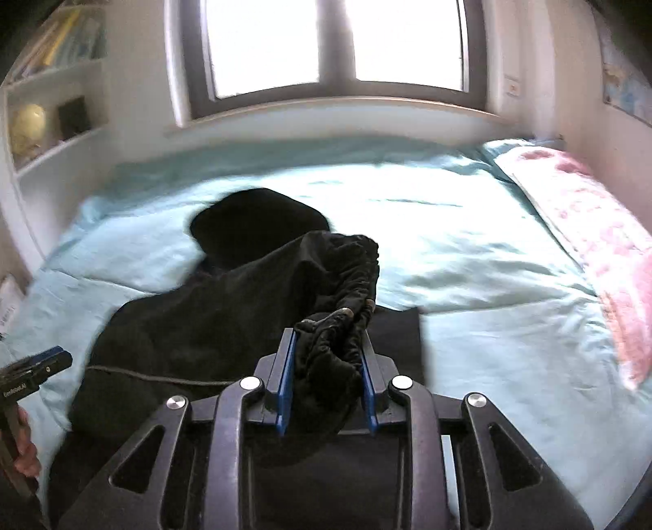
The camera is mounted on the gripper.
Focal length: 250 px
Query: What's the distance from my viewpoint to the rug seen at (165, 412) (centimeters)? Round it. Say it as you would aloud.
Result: can't see any rug
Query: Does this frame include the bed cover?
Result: yes
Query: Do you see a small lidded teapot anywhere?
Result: no
